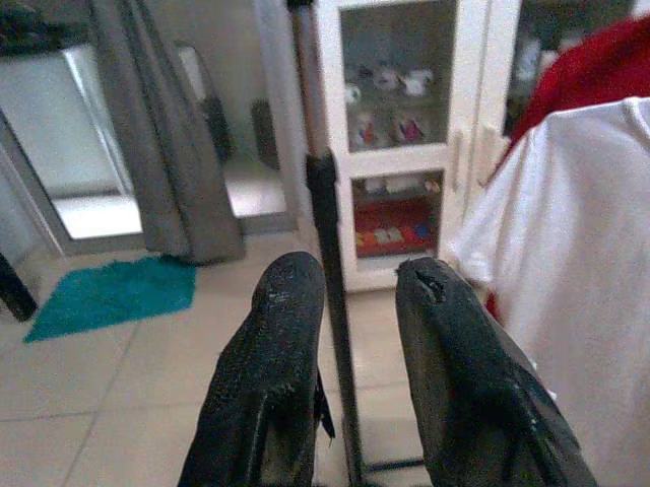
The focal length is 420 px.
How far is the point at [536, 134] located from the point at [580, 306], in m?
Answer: 0.161m.
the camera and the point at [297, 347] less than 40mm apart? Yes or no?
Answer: No.
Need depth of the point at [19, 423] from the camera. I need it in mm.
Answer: 978mm.
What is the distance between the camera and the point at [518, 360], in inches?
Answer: 2.5in.
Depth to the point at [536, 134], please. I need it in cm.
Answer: 37.1cm.
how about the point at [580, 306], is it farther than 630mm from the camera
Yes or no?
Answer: No.
